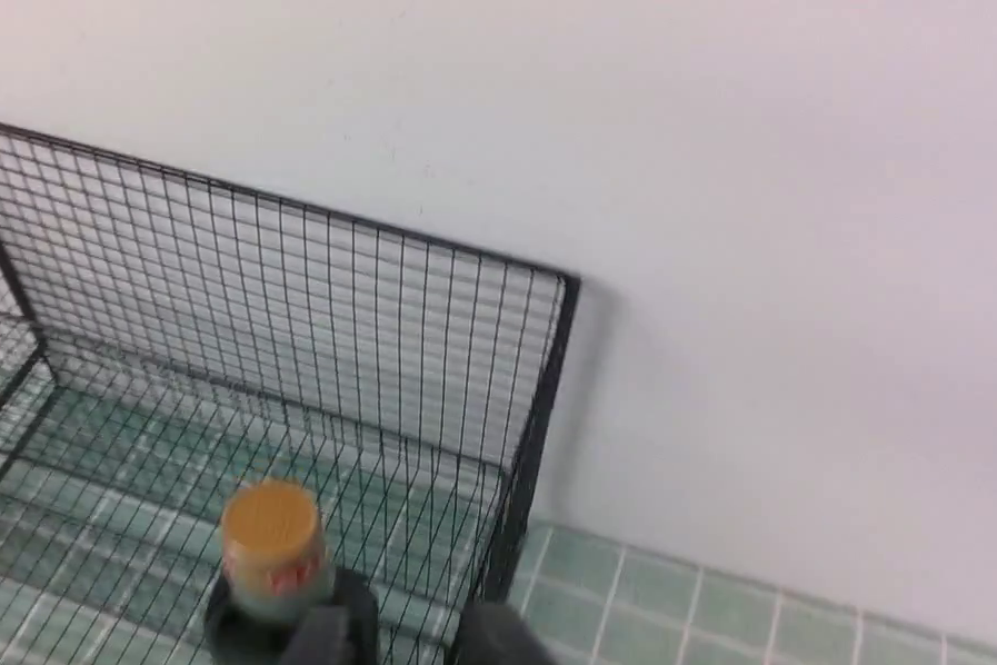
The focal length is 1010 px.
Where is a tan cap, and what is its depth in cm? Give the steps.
Pixel: (270, 513)
Edge pixels: (221, 522), (319, 522)
Span in the image = 319 - 221 = 98 px
True span ~ 3.4 cm
Depth = focal length * true span / span in the image = 1010 * 3.4 / 98 = 35.0 cm
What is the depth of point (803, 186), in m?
0.401
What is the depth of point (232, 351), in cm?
65.1
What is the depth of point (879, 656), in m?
0.603
